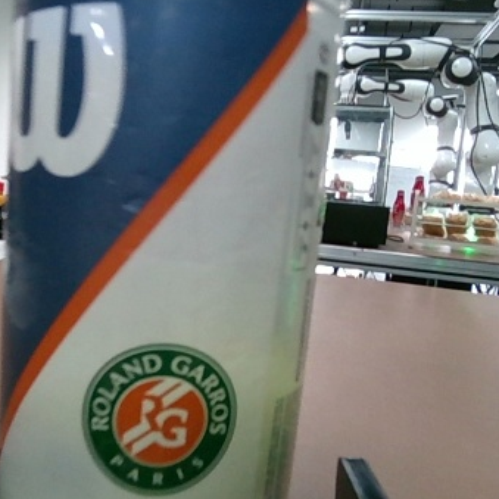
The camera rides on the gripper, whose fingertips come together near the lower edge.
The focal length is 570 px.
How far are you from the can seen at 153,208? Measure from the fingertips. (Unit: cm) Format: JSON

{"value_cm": 10.0}

